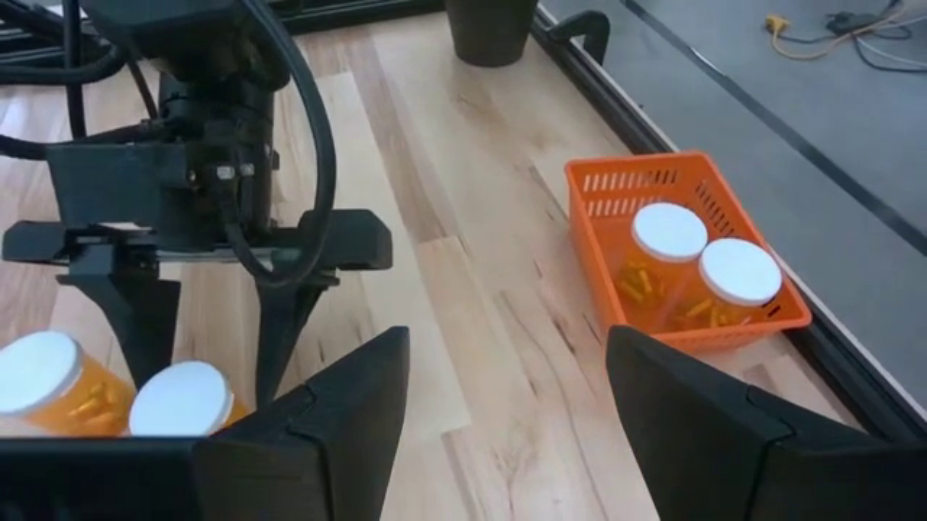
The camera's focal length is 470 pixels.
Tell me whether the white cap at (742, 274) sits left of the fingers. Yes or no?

No

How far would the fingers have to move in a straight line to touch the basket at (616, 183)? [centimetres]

28.7

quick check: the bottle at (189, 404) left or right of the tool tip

left

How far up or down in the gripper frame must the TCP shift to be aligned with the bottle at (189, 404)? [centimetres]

down 8.9

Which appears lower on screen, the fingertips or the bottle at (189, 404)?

The bottle at (189, 404)

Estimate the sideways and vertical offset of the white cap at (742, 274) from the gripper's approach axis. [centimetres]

right 15.0, then down 4.6

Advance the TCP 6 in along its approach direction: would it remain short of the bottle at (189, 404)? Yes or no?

No

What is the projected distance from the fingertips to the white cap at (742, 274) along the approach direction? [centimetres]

15.8

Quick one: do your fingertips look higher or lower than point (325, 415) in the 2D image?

Higher

